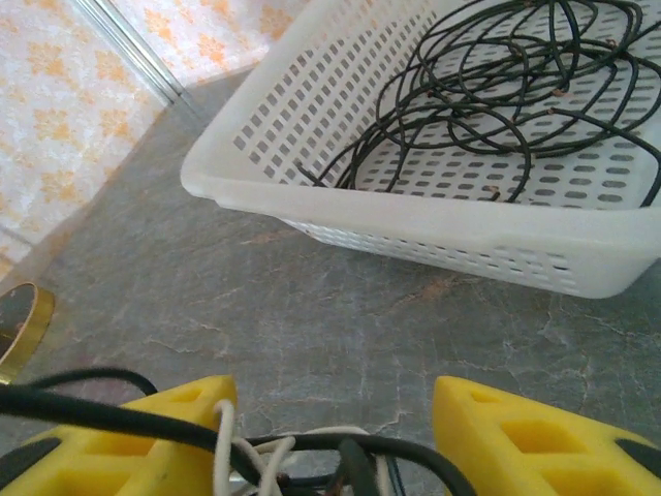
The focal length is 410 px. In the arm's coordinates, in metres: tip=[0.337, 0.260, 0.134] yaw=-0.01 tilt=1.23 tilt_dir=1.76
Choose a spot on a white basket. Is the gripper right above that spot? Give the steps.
White basket: at (304, 103)
Where the gripper would land: (469, 489)
Offset right in the picture ≈ -0.049 m
Offset up in the picture ≈ 0.238 m
Picture right, in the arm's axes = (cos(yaw), sin(yaw)) = (cos(-0.01), sin(-0.01)) = (1.000, -0.010)
Picture up, in the arm's axes = (-sin(yaw), cos(yaw)) = (0.010, 1.000)
Move = offset right * picture right + offset up * picture up = -0.049 * (1.000, -0.010) + 0.238 * (0.010, 1.000) = (-0.047, 0.238) m
New position = tip + move = (0.337, 0.260) + (-0.047, 0.238) = (0.290, 0.498) m
Distance to move = sqrt((-0.047)^2 + 0.238^2) = 0.243 m
Lined up (within 0.02 m)? 0.243 >= 0.02, so no
